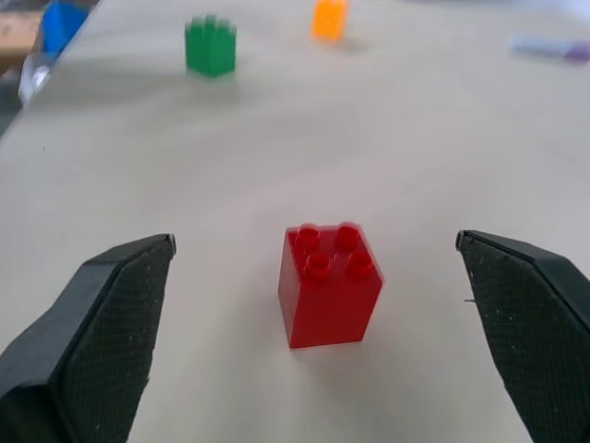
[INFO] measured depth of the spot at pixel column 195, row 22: 341 mm
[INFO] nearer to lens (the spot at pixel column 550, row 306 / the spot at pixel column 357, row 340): the spot at pixel column 550, row 306
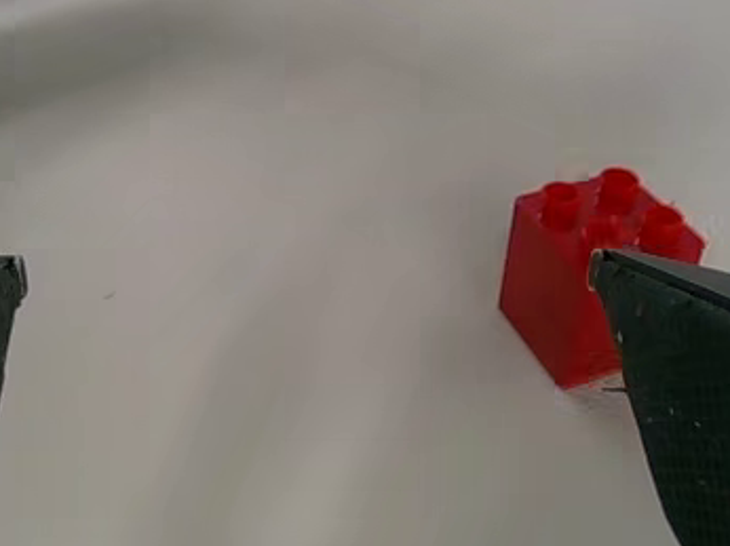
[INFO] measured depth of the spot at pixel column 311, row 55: 333 mm
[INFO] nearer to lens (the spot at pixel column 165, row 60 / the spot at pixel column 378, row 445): the spot at pixel column 378, row 445
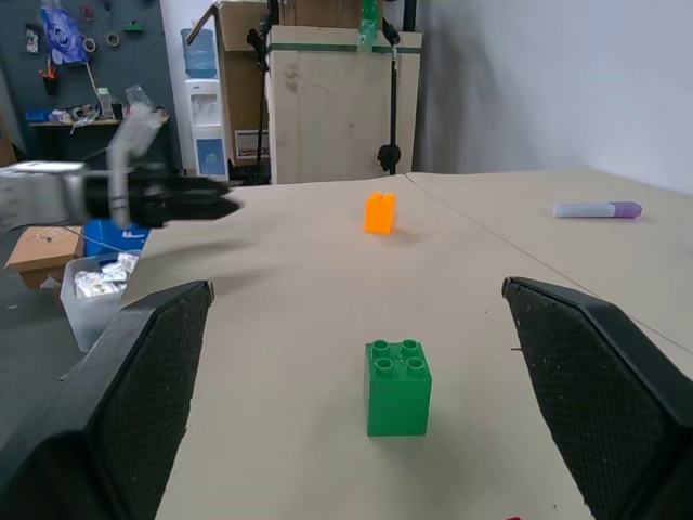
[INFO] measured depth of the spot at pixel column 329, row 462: 210 mm
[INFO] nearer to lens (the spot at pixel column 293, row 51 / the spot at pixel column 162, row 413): the spot at pixel column 162, row 413
